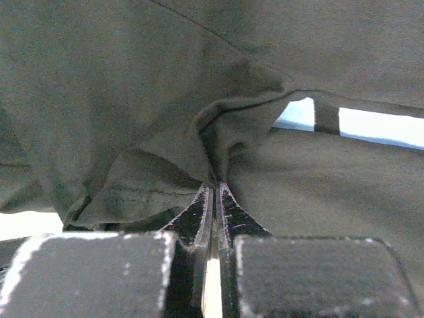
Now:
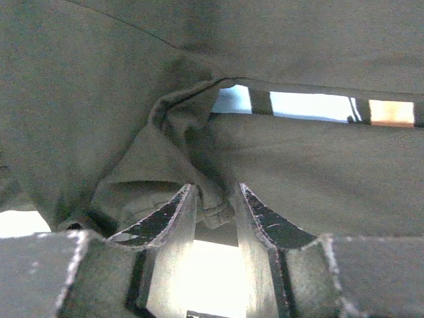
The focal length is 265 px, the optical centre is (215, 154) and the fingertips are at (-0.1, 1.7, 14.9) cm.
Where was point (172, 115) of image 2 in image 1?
[221, 124]
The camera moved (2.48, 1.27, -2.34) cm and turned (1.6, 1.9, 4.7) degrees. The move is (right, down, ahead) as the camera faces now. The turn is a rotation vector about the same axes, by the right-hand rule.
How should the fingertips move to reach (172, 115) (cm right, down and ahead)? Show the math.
Match in image 1: (221, 124)
Lens distortion: small
Without the rotation = (221, 124) rotated by (-1.6, -1.9, -4.7) degrees = (210, 131)
Parallax in x = 210 − 172 = 38 px
Pixels from centre = 210 − 215 = -5 px
Depth = (focal length × move right − pixels from centre × move ahead) ÷ parallax = (265 × 2.48 − (-5) × (-2.34)) ÷ 38 = (657.2 − 11.7) ÷ 38 = 645.5 ÷ 38 = 17.0 cm
Right of the camera = (x − centre x) × depth ÷ focal length = (172 − 215) × 17.0 ÷ 265 = -2.8 cm
Down from the camera = (y − centre y) × depth ÷ focal length = (115 − 154) × 17.0 ÷ 265 = -2.5 cm
Offset = (right, down, depth) − fingertips = (-2.8, -2.5, 17.0) − (-0.1, 1.7, 14.9) = (-2.7, -4.2, 2.1) cm
Would closing now pinch that exact spot? no
